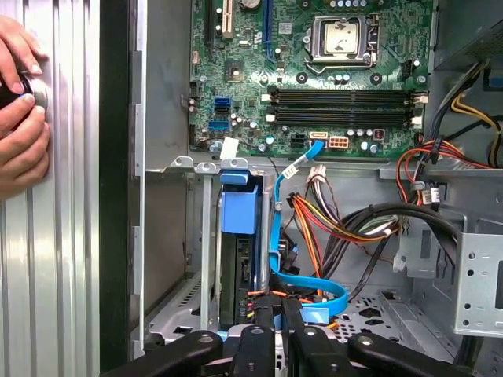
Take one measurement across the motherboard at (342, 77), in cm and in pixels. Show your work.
Real size ≈ 25.0 cm
Opposite edges: (191, 76), (428, 79)
Size in pixels = √((428 - 191)² + (79 - 76)²) = 237 px
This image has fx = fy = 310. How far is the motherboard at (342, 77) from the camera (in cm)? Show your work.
Depth = focal length × real size / size in pixels = 310 × 25.0 / 237 = 32.7 cm
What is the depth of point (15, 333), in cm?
41.0
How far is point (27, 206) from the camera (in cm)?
39.8
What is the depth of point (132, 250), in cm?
20.0
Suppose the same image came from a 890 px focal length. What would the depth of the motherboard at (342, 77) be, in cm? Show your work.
Depth = focal length × real size / size in pixels = 890 × 25.0 / 237 = 93.9 cm
